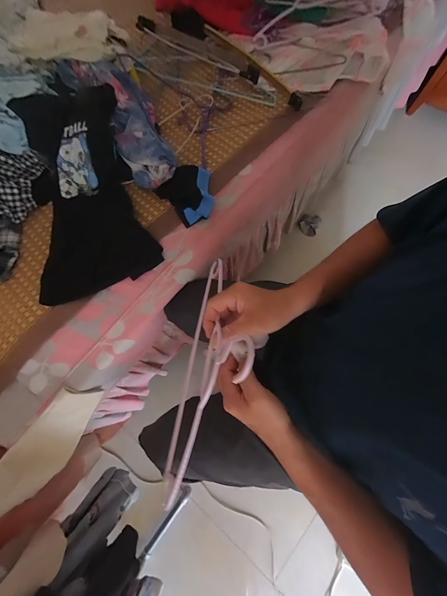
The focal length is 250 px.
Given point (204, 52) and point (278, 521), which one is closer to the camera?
point (204, 52)

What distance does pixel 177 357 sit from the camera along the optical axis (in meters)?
0.962

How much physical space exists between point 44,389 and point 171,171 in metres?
0.505

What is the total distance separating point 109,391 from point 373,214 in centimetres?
123.3

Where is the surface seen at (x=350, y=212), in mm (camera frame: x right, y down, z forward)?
(564, -380, 1118)

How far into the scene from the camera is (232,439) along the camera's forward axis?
1.586 feet

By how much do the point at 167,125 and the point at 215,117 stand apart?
0.122m

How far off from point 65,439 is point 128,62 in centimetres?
87.6

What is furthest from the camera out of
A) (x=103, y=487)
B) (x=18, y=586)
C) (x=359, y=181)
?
(x=359, y=181)

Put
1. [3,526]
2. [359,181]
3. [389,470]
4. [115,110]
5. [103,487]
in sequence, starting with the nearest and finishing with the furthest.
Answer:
[389,470]
[3,526]
[115,110]
[103,487]
[359,181]

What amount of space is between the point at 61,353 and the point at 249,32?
93.3cm

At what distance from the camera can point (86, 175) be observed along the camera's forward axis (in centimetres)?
53.0

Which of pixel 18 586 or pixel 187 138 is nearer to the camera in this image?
pixel 18 586

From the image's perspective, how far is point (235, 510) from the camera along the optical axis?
853 mm

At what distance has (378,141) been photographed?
1.035 m

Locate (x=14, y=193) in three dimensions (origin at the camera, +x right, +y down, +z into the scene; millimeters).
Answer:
(-443, -221, 519)

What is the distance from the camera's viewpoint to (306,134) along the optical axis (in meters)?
0.638

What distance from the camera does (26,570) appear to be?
338mm

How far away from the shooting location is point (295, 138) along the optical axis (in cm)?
62.5

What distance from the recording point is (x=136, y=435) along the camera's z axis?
35.69 inches

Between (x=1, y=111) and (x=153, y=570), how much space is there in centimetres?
131.4

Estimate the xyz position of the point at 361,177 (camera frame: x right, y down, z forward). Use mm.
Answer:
(565, -495, 1033)
